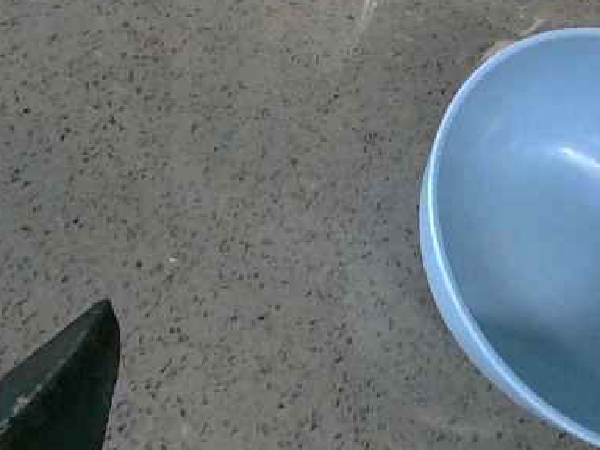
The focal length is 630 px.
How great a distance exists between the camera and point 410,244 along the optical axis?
0.746ft

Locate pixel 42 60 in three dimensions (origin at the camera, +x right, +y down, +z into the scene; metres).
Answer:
(-0.094, -0.060, 0.226)

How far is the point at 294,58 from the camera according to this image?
24.4 centimetres

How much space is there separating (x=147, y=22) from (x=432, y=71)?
116 millimetres

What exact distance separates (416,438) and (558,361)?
57 millimetres

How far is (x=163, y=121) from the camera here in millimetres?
226

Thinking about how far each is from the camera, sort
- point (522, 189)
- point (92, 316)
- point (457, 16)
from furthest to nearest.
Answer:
point (457, 16) > point (522, 189) > point (92, 316)

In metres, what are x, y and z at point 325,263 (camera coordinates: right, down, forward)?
(0.009, 0.013, 0.220)

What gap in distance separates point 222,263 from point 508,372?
9.9 cm

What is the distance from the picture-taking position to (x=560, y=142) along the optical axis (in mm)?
238

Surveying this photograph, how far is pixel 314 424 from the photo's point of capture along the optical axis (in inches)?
8.00

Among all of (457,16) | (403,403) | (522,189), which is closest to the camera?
(403,403)

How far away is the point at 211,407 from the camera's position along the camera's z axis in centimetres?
19.9

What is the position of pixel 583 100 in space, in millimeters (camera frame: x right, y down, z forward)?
(105, -46, 226)

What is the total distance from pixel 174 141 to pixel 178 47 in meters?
0.04

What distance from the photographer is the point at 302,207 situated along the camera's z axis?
8.86 inches

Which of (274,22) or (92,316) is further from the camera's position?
(274,22)

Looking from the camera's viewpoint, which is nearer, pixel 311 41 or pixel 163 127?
pixel 163 127

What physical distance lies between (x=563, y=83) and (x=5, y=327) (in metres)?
0.20

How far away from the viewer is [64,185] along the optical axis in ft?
0.70

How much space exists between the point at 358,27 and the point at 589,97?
0.09 m

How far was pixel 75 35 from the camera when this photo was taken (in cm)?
23.1
